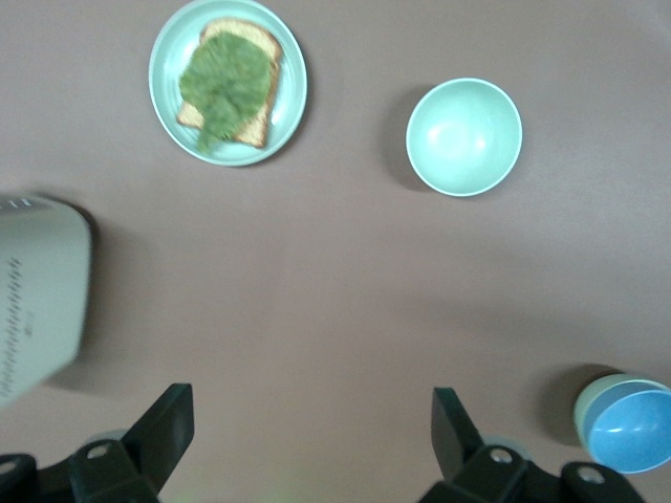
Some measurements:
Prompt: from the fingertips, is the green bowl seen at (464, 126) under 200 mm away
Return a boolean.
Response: False

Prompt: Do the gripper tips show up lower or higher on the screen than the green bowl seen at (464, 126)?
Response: Lower

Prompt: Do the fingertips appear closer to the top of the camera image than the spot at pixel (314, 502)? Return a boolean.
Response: True

